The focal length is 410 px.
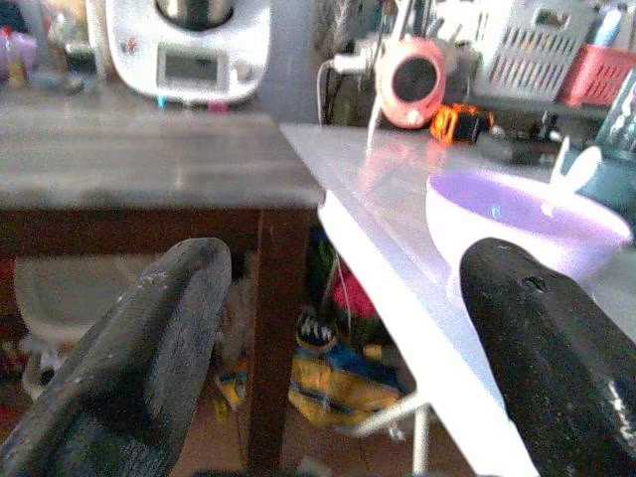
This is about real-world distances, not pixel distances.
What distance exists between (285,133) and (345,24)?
0.347m

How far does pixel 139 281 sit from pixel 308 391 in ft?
2.821

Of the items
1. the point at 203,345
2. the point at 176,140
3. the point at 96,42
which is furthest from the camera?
the point at 96,42

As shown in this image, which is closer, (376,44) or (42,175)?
(42,175)

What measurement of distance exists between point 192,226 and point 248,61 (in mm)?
444

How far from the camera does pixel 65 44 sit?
0.835 metres

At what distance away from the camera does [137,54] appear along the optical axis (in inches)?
27.65

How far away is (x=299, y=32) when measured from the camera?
38.43 inches

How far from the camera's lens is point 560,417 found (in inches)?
2.49

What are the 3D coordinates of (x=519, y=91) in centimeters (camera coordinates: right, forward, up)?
(42.5, 85.2, 30.9)

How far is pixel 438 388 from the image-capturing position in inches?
9.68

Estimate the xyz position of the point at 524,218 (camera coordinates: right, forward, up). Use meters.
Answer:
(0.173, 0.340, 0.016)

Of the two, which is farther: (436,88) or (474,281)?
(436,88)

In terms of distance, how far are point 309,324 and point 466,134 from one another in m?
0.540

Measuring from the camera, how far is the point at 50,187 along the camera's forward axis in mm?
382

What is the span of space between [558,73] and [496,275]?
976 mm

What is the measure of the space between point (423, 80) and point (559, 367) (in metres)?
0.758

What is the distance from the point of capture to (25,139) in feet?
1.620

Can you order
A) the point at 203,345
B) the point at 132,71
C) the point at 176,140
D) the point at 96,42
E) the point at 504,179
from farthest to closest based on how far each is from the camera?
1. the point at 96,42
2. the point at 132,71
3. the point at 176,140
4. the point at 504,179
5. the point at 203,345

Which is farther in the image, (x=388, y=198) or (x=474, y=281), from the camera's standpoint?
(x=388, y=198)

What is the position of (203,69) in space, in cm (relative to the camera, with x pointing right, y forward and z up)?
(-20.8, 72.3, 30.2)

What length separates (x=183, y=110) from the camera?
0.719m

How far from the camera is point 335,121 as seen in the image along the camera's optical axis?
3.295 feet
